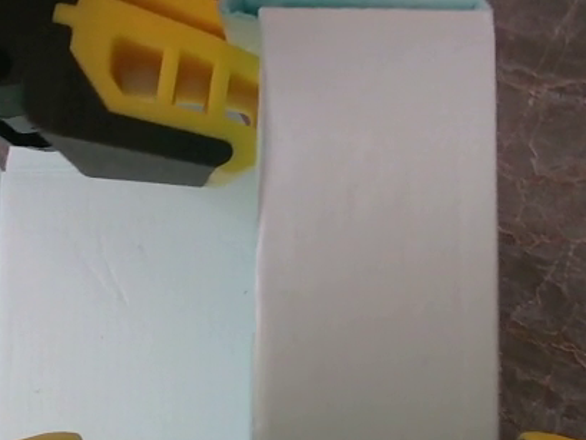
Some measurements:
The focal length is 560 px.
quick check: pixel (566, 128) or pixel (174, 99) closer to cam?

Pixel (174, 99)

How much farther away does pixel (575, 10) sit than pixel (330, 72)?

0.118 metres

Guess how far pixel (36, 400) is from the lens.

0.200 metres

